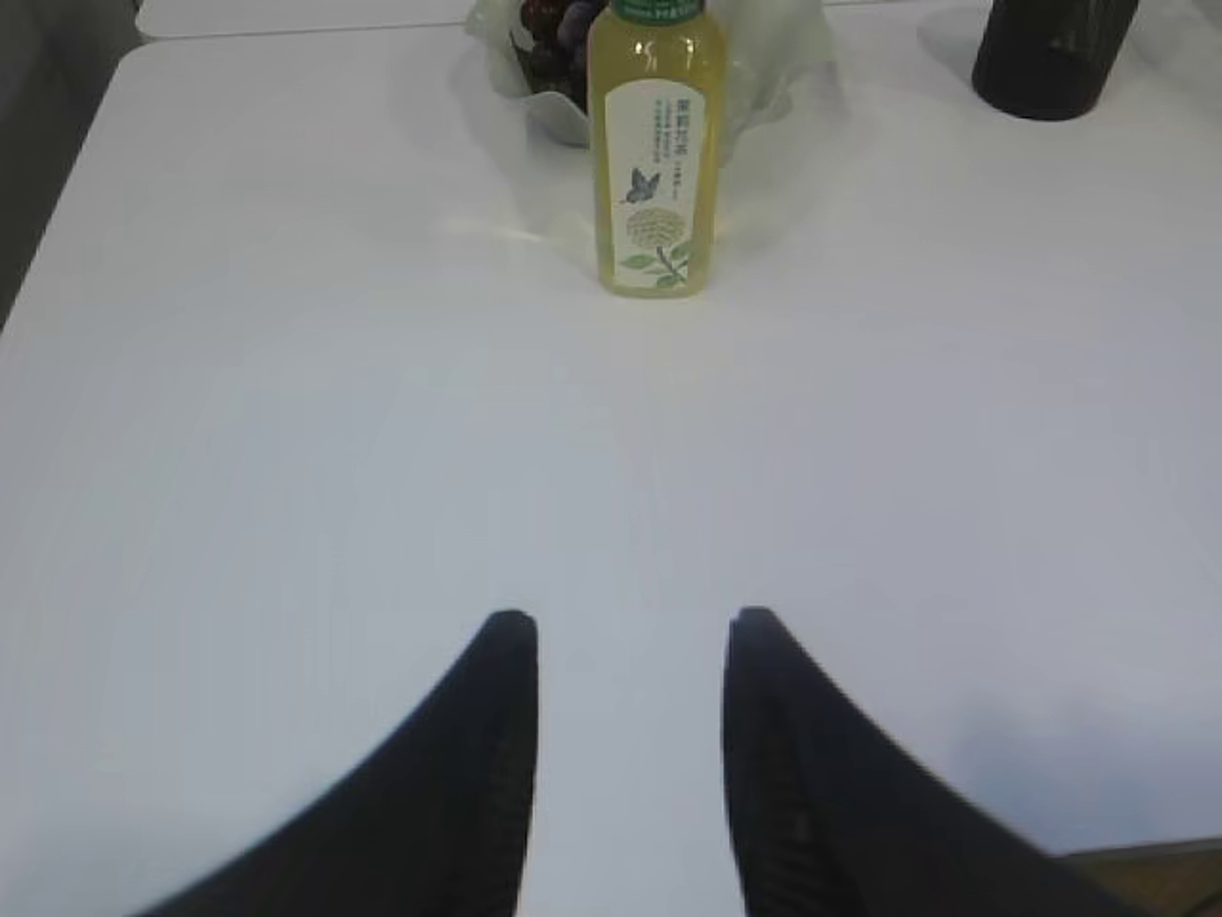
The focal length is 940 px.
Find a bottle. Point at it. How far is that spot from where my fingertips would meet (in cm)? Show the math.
Where the fingertips would meet: at (628, 674), depth ≈ 12.0 cm
Bottle: at (655, 48), depth ≈ 39.4 cm
Ahead = object depth - fingertip depth = 39.4 - 12.0 = 27.4 cm
Right of the fingertips ≈ 1.6 cm
Down from the fingertips ≈ -19.0 cm
Distance = √(ahead² + right² + down²) = √(27.4² + 1.6² + (-19.0)²) = 33.4 cm
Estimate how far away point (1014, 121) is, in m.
0.593
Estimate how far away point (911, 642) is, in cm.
37.3
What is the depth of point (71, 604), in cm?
39.1
